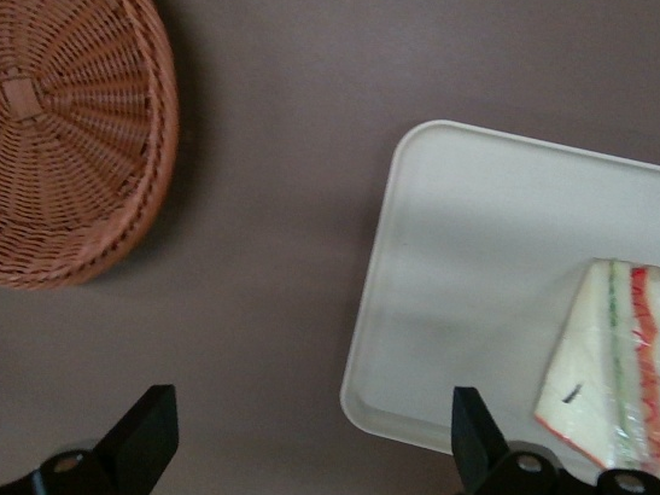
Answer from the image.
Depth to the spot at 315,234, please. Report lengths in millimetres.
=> I'd say 380 millimetres.
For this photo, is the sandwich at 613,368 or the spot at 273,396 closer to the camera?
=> Looks like the sandwich at 613,368.
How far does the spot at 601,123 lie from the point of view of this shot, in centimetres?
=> About 31.9 centimetres from the camera.
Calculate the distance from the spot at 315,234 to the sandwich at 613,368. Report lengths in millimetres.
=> Around 258 millimetres, point to point.
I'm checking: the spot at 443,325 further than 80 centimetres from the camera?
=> no
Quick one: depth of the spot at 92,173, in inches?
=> Roughly 15.4 inches.
